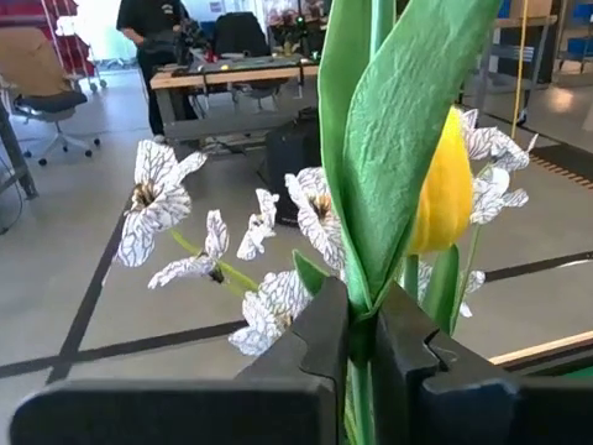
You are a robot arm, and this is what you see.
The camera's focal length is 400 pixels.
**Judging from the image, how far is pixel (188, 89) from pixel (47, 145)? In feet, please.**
approx 7.2 feet

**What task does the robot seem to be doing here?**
It seems to be picking up or arranging artificial flowers.

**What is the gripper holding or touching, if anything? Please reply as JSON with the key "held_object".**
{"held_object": "green stem and leaves of a yellow tulip"}

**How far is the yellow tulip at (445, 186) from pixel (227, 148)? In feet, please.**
Close to 10.3 feet.

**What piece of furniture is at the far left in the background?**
An office chair on wheels

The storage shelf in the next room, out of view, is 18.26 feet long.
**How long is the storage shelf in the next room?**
The storage shelf in the next room is 18.26 feet long.

